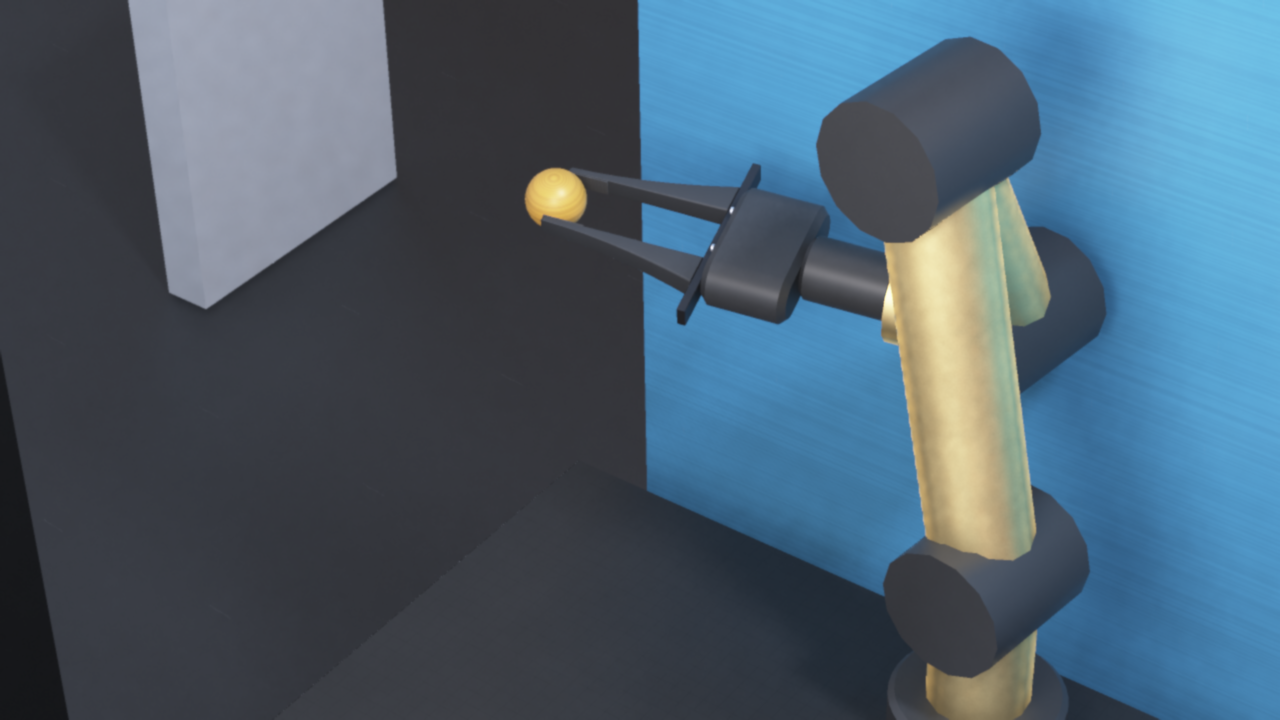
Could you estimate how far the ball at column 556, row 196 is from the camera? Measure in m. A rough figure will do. 1.8
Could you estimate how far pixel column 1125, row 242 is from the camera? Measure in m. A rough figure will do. 1.7
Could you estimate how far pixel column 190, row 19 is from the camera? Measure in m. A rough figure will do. 3.4
